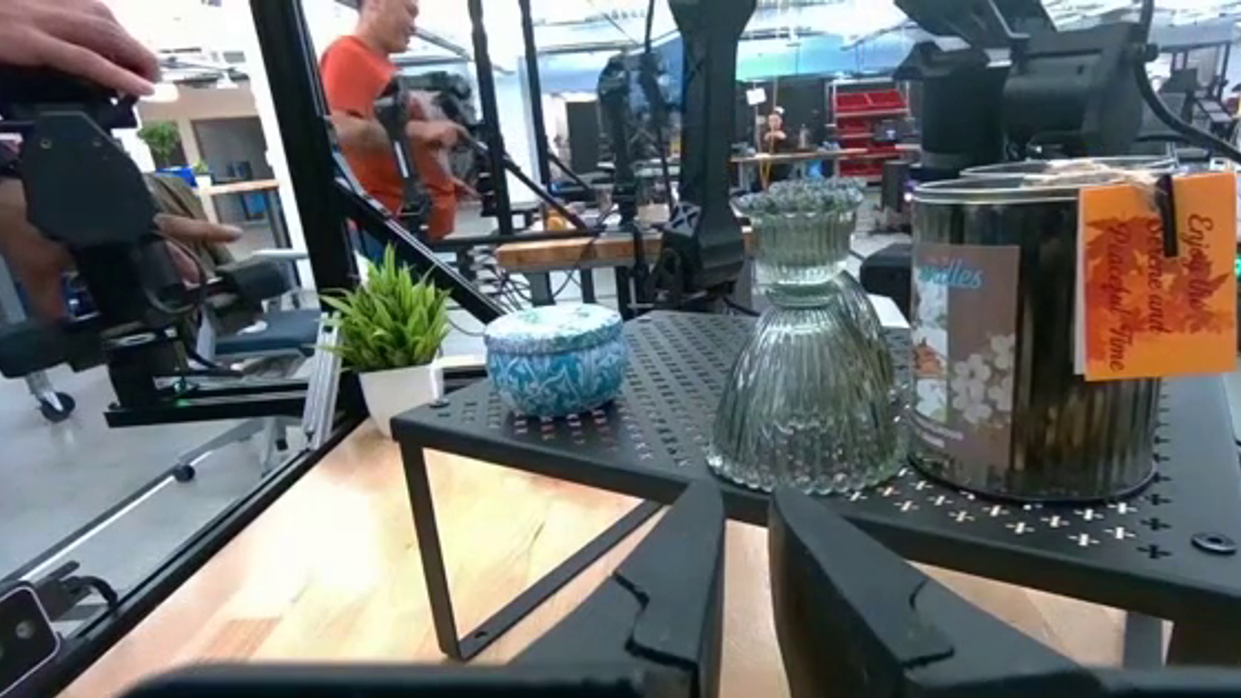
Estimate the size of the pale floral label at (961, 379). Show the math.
Real size ~ 6.5 cm
Edge pixels: (958, 460), (966, 248)
Size in pixels = sqrt((966 - 958)**2 + (460 - 248)**2) = 212 px
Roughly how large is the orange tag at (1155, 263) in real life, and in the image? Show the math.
Real size ~ 4.5 cm
Edge pixels: (1155, 198), (1155, 375)
Size in pixels = 375 - 198 = 177 px
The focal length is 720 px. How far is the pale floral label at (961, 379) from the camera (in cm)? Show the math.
Depth = focal length * real size / size in pixels = 720 * 6.5 / 212 = 22.1 cm
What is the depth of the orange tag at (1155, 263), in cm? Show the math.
Depth = focal length * real size / size in pixels = 720 * 4.5 / 177 = 18.3 cm
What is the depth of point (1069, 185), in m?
0.186
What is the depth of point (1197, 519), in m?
0.202
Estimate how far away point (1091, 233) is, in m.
0.181
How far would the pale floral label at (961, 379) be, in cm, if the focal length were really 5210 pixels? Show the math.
Depth = focal length * real size / size in pixels = 5210 * 6.5 / 212 = 159.7 cm
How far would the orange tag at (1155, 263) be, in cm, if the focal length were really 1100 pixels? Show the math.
Depth = focal length * real size / size in pixels = 1100 * 4.5 / 177 = 28.0 cm
